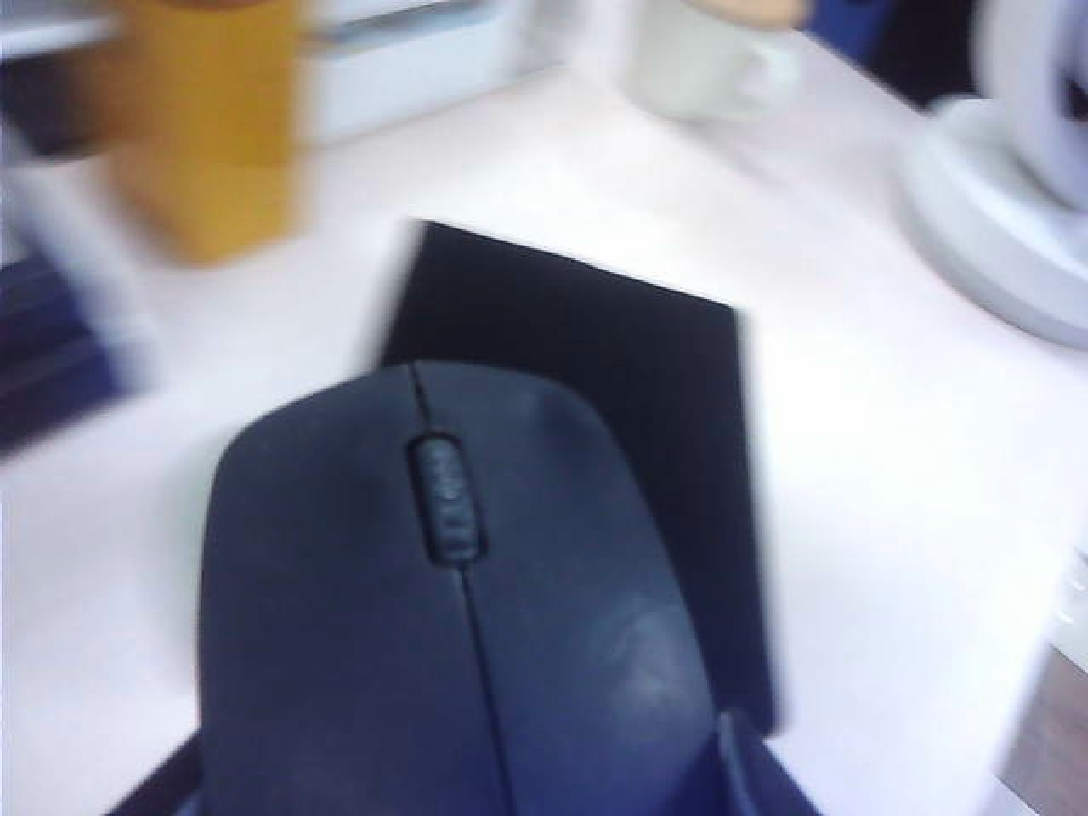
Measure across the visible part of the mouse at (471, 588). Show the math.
Actual size ≈ 5.9 cm
Edge pixels: (201, 588), (679, 588)
Size in the image = 679 - 201 = 478 px
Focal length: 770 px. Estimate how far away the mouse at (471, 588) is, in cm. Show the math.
Distance = focal length · actual size / size in the image = 770 · 5.9 / 478 = 9.5 cm
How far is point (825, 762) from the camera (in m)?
0.28
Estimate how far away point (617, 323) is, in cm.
38.1
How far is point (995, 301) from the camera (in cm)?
47.7
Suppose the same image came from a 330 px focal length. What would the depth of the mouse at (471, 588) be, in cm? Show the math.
Distance = focal length · actual size / size in the image = 330 · 5.9 / 478 = 4.1 cm
